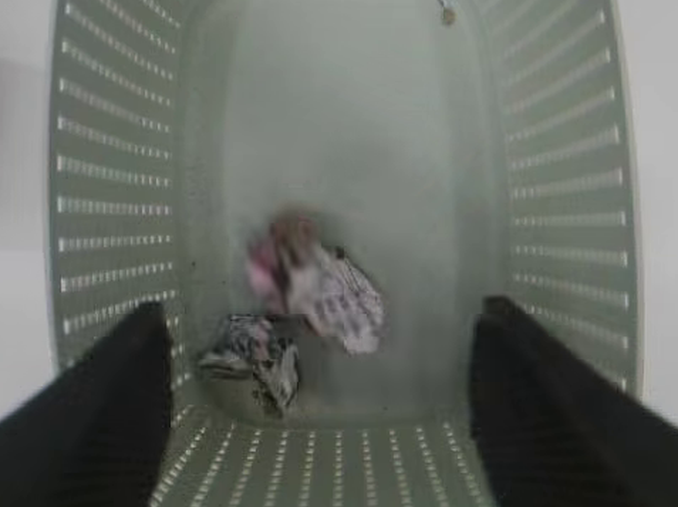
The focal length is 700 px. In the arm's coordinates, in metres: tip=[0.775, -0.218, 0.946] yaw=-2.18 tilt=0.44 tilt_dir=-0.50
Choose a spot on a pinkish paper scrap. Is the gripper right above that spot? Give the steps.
Pinkish paper scrap: pixel (314, 286)
Going straight down, the gripper lands at: (330, 241)
Error right in the picture ≈ -0.006 m
Error up in the picture ≈ -0.015 m
Picture right, in the arm's axes = (cos(yaw), sin(yaw)) = (cos(-2.18), sin(-2.18)) = (-0.572, -0.820)
Picture up, in the arm's axes = (-sin(yaw), cos(yaw)) = (0.820, -0.572)
Move = error right × picture right + error up × picture up = -0.006 × (-0.572, -0.820) + (-0.015) × (0.820, -0.572) = (-0.009, 0.013) m
Target = tip + move = (0.775, -0.218) + (-0.009, 0.013) = (0.766, -0.205) m
Length of the move = √((-0.009)² + 0.013²) = 0.016 m
Lined up (within 0.02 m)? 0.016 < 0.02, so yes
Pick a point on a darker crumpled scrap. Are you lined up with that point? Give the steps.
Darker crumpled scrap: pixel (252, 357)
Going straight down, the gripper lands at: (330, 241)
Error right in the picture ≈ -0.029 m
Error up in the picture ≈ -0.040 m
Picture right, in the arm's axes = (cos(yaw), sin(yaw)) = (cos(-2.18), sin(-2.18)) = (-0.572, -0.820)
Picture up, in the arm's axes = (-sin(yaw), cos(yaw)) = (0.820, -0.572)
Move = error right × picture right + error up × picture up = -0.029 × (-0.572, -0.820) + (-0.040) × (0.820, -0.572) = (-0.016, 0.047) m
Target = tip + move = (0.775, -0.218) + (-0.016, 0.047) = (0.759, -0.171) m
Length of the move = √((-0.016)² + 0.047²) = 0.050 m
Lined up (within 0.02 m)? 0.050 ≥ 0.02, so no
